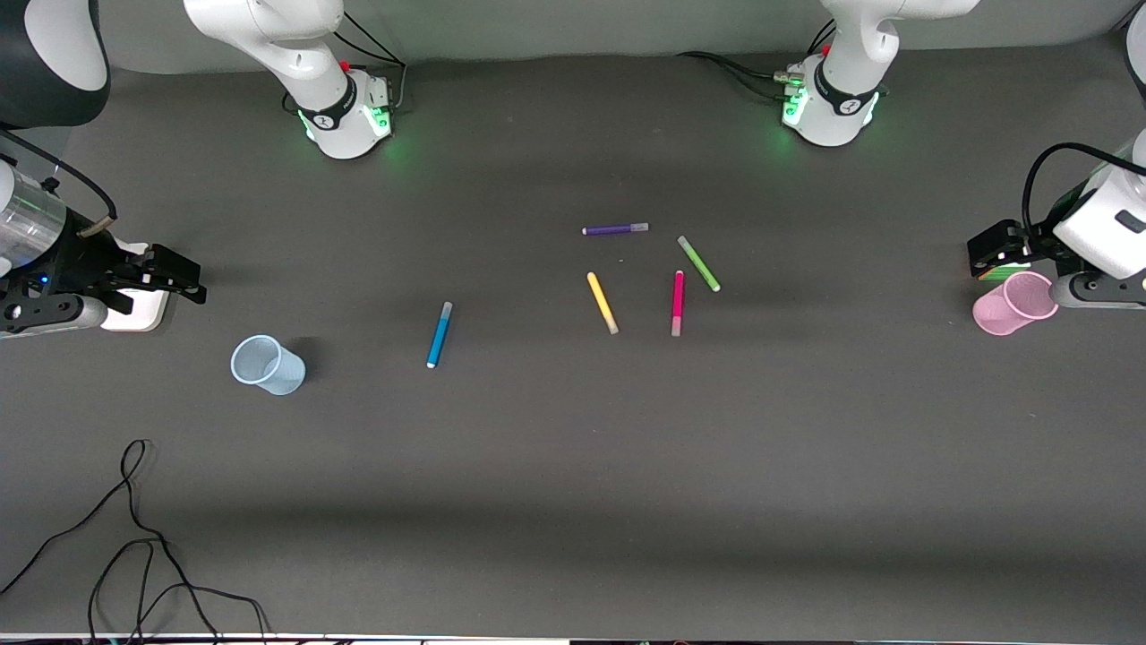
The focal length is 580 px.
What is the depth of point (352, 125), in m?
1.202
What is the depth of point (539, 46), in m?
1.324
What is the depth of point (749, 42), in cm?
131.2
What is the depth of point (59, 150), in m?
1.328
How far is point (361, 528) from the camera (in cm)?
99.8
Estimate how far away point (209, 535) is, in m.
1.002
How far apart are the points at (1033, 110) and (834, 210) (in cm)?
50.8
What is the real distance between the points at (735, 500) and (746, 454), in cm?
8.0
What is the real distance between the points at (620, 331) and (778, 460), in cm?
35.8
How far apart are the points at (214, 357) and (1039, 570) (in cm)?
148.0
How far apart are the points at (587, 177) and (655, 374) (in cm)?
43.8
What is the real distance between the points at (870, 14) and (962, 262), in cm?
50.1
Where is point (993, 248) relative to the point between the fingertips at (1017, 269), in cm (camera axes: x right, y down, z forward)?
-7.7, -1.4, -7.0
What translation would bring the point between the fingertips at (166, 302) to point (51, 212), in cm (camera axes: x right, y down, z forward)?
2.4, -7.2, -17.8
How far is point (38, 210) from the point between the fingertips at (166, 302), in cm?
20.4
